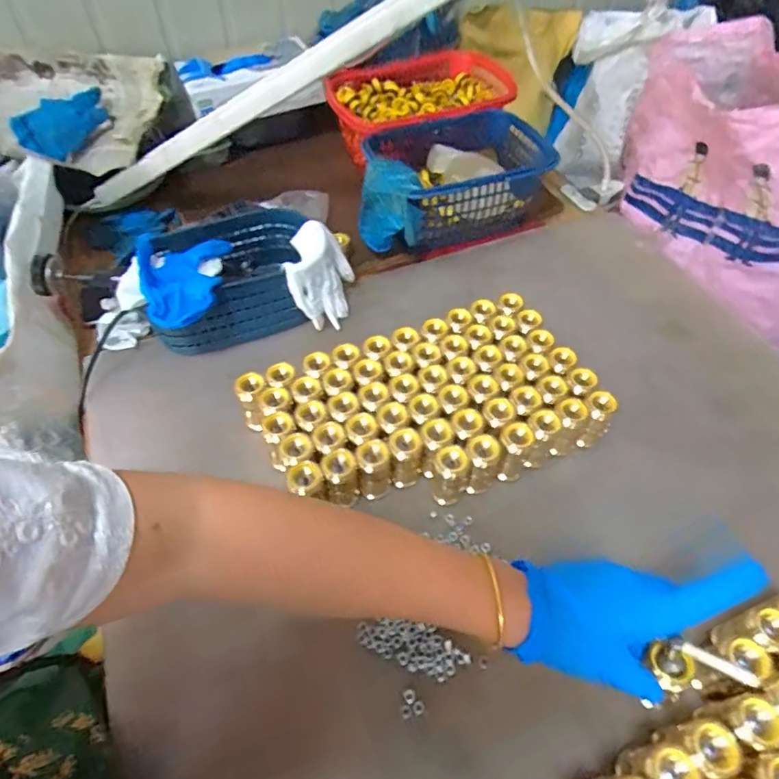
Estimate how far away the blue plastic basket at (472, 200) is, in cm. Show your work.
Opposite edges: (360, 201), (559, 157)
Actual size ≈ 30.2 cm
Size in pixels = √((559 − 360)² + (201 − 157)²) = 204 px
Focal length ≈ 510 px
Distance = focal length × actual size / size in pixels = 510 × 30.2 / 204 = 75.5 cm
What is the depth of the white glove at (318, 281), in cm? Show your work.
Opposite edges: (292, 237), (340, 328)
Actual size ≈ 12.9 cm
Size in pixels = √((340 − 292)² + (328 − 237)²) = 103 px
Distance = focal length × actual size / size in pixels = 510 × 12.9 / 103 = 63.9 cm
